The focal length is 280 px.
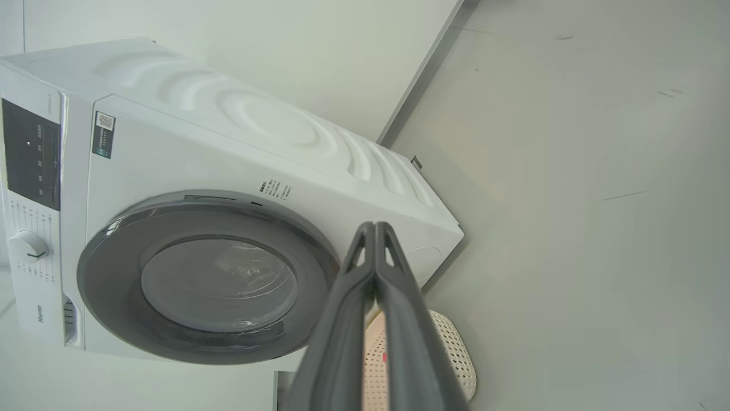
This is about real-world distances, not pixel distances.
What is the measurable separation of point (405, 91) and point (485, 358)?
891 mm

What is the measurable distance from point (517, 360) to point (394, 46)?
0.98m

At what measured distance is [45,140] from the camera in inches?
12.80

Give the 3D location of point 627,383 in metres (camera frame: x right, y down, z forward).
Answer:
(0.340, 0.230, 0.334)

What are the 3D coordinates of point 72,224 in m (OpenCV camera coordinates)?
(-0.408, 0.030, 0.385)

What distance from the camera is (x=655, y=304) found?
0.34m

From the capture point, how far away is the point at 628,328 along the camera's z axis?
0.36 meters

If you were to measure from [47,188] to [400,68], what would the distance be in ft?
3.28

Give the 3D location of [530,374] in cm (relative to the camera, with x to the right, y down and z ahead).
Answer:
(27.9, 28.1, 44.7)

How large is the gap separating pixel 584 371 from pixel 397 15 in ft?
3.45

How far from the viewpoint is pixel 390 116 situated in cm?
110.5

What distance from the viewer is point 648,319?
34.0cm

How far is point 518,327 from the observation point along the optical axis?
49.5 cm

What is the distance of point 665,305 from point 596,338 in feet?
0.32

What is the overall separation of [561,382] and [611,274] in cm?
17.6

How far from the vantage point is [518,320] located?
0.50m

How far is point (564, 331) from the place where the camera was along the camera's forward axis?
426 millimetres

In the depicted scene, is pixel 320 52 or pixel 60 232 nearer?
pixel 60 232

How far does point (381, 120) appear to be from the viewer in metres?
1.12

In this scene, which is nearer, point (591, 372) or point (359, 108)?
point (591, 372)
